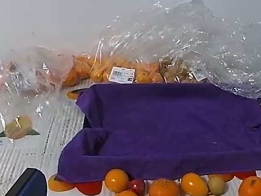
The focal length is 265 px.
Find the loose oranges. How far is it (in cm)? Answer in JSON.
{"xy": [164, 191], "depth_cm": 33.9}
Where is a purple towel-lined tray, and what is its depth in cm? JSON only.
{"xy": [174, 124], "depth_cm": 49.7}
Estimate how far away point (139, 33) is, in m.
0.626
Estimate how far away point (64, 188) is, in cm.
35.9
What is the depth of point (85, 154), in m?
0.384
